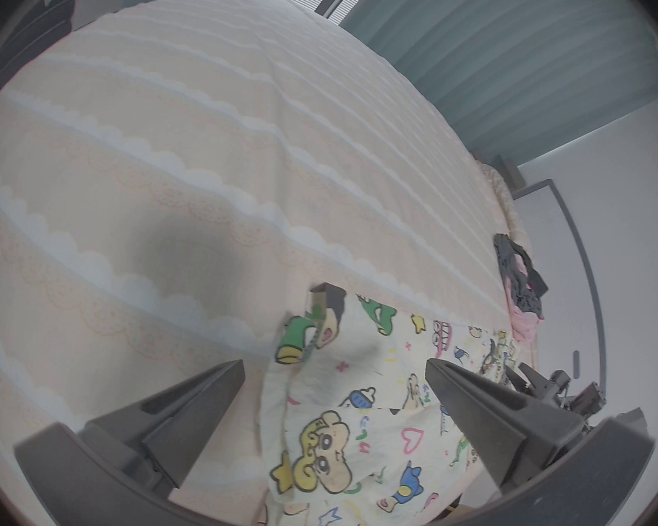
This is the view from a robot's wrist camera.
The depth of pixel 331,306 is 11.7 centimetres.
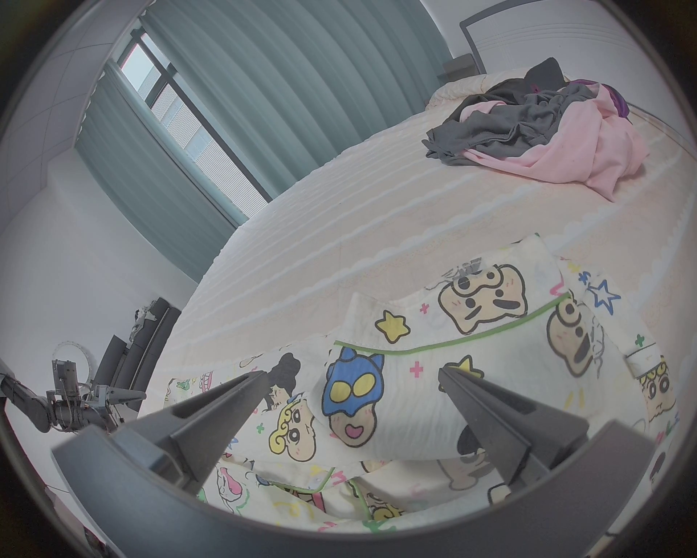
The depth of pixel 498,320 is 8.9 centimetres.
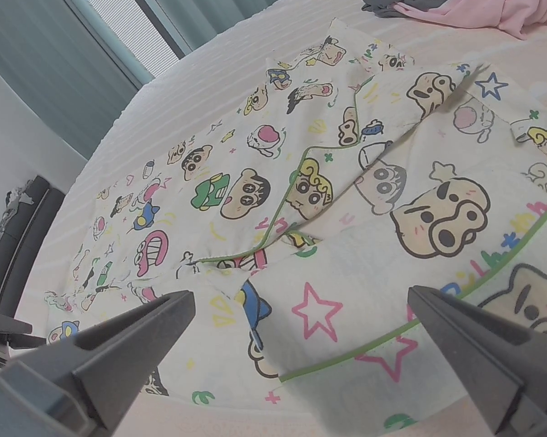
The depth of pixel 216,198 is 24.3 centimetres.
